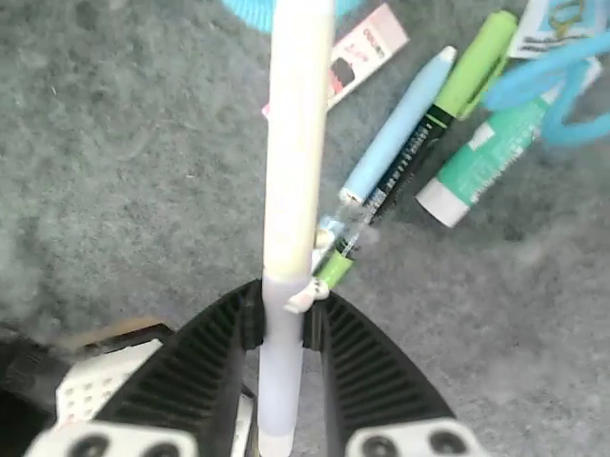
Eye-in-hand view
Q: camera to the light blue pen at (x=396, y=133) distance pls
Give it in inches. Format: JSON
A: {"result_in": 6.9}
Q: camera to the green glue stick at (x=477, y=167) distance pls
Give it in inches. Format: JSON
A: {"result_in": 6.9}
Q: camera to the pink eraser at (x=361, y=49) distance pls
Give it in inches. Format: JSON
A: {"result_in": 6.3}
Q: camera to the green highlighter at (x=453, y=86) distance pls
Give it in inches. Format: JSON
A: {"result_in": 6.7}
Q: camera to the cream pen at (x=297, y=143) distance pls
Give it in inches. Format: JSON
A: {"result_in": 4.1}
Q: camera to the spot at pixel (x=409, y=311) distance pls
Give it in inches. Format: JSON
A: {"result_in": 8.6}
